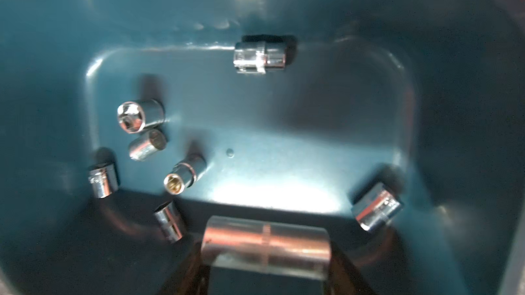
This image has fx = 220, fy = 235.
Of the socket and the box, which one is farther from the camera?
the box
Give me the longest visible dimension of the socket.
approximately 4.8 centimetres
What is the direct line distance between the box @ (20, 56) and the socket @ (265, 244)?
approximately 15.8 centimetres
